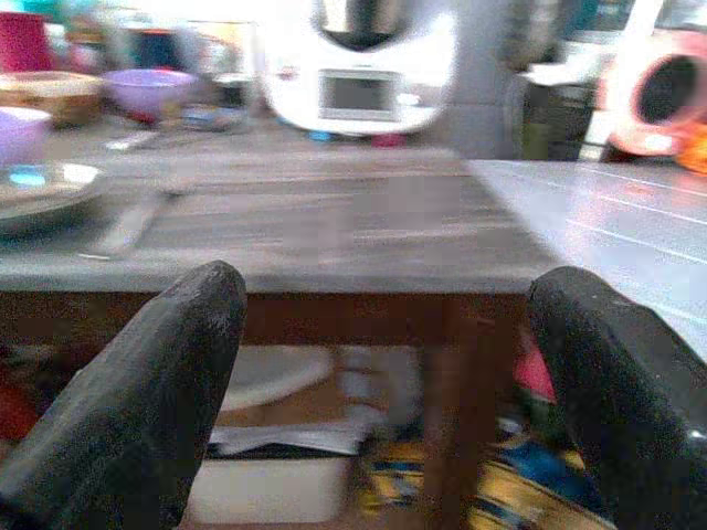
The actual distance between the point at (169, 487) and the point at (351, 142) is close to 65 centimeters.
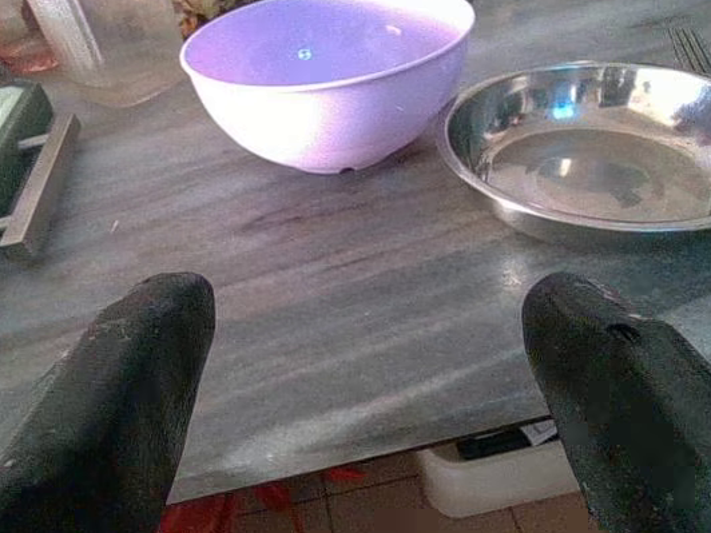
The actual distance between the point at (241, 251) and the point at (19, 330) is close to 10 centimeters.
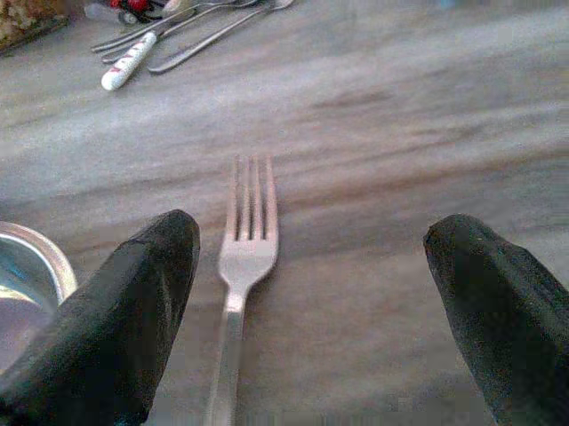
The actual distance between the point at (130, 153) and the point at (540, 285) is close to 19 centimeters.
